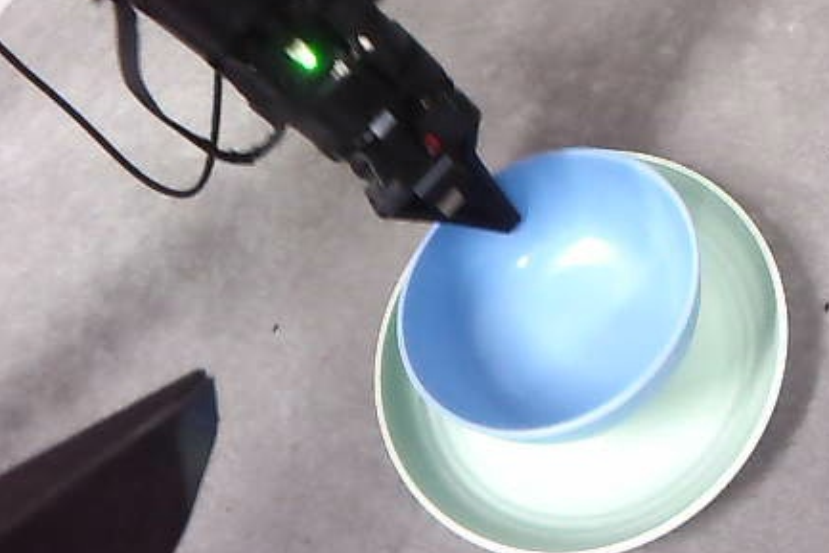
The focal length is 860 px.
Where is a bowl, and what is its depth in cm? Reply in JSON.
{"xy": [556, 289], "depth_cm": 41.5}
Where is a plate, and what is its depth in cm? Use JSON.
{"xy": [736, 362], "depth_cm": 39.4}
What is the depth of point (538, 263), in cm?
42.2
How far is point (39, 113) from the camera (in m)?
0.687
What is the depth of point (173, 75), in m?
0.655
